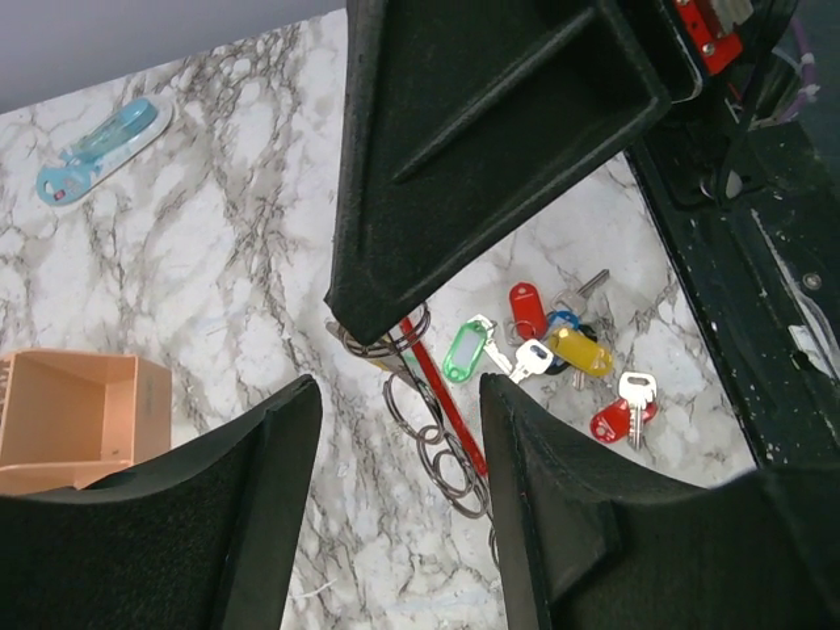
Would the yellow key @ <570, 344> survive a crop that discards everything to the left of the gripper?
Answer:
yes
If the gripper slid straight sideways into the yellow key @ <570, 344>, which side of the yellow key @ <570, 344>, as the camera sees it, would not take the hit, left or right?
Answer:
right
